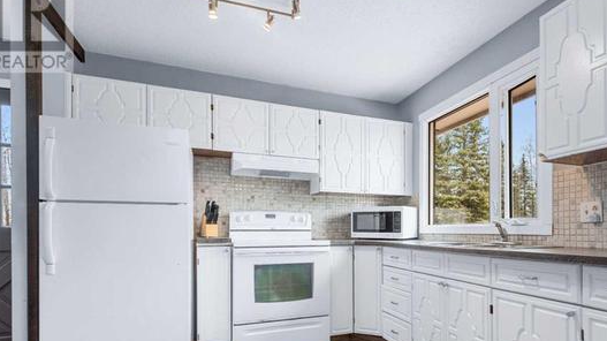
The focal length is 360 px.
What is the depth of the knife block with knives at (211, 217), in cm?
326.2
